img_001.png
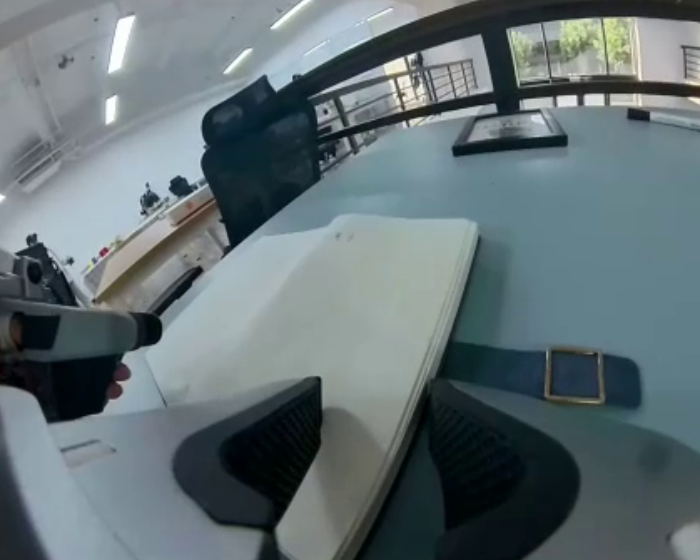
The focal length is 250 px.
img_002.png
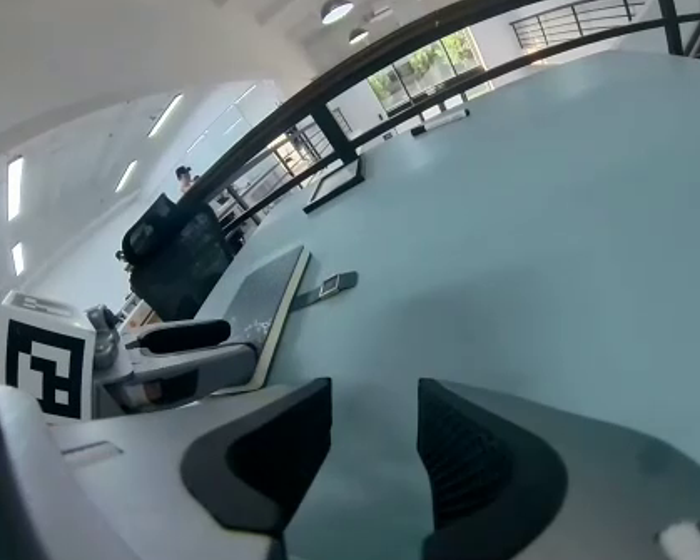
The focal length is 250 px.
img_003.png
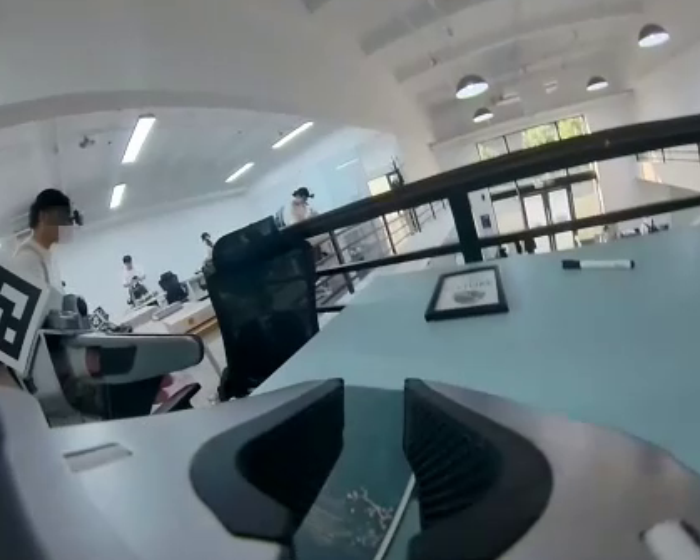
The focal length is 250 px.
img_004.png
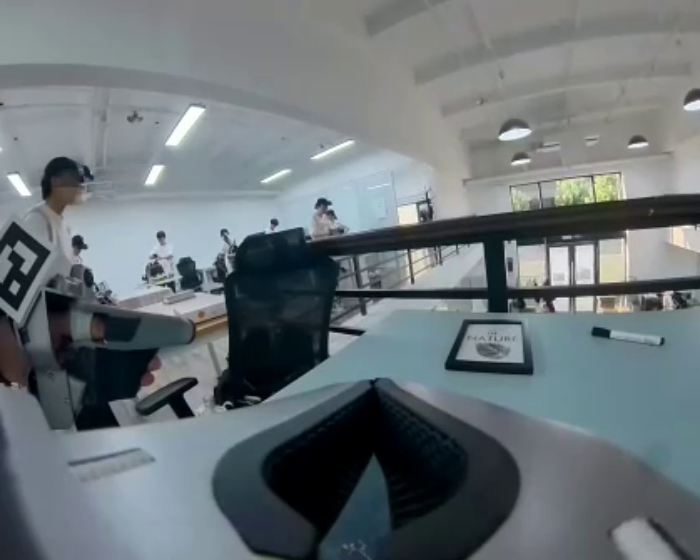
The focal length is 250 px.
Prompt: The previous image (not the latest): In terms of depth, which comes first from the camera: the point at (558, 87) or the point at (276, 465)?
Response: the point at (276, 465)

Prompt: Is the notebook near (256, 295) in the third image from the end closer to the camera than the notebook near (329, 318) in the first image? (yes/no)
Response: no

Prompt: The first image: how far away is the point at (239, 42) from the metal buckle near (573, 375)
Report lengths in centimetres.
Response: 601.4 cm

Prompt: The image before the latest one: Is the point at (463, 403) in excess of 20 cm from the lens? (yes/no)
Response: no

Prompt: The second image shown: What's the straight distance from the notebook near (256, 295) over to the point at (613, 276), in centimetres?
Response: 36.6 cm

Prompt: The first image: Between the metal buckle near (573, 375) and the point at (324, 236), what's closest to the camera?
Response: the metal buckle near (573, 375)

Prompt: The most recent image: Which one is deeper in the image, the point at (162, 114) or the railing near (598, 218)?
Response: the point at (162, 114)

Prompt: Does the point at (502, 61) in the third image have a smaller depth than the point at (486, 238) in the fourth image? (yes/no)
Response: no

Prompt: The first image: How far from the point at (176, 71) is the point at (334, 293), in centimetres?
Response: 578.1 cm

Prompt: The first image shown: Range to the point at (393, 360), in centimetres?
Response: 11.3 cm

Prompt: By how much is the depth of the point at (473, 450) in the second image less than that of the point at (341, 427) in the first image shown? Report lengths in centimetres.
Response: 3.7 cm

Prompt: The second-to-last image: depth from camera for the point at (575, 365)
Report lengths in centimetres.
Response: 22.4 cm

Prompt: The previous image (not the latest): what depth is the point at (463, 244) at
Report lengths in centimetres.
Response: 71.7 cm

